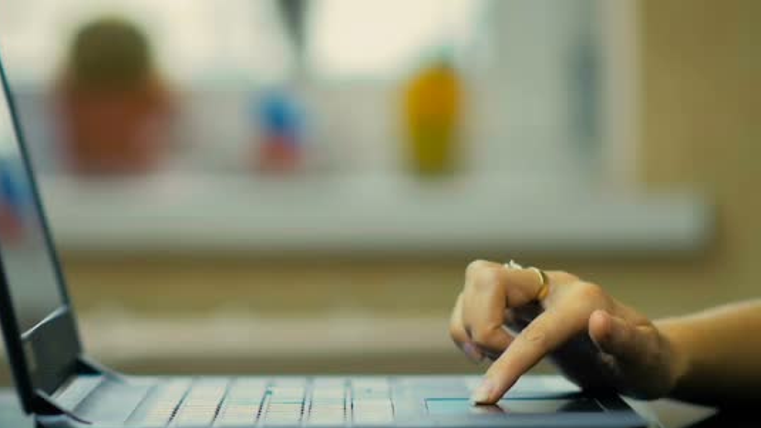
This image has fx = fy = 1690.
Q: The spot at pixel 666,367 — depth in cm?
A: about 72.3 centimeters
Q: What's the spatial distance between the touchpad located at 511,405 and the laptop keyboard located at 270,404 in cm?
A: about 9.7 centimeters
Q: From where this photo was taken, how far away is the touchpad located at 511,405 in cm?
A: about 67.7 centimeters
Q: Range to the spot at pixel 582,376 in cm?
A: about 71.6 centimeters
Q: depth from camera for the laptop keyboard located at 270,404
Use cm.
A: about 68.8 centimeters
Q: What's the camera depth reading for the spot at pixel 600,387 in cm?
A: about 71.1 centimeters
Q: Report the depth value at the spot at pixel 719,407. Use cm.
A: about 76.5 centimeters
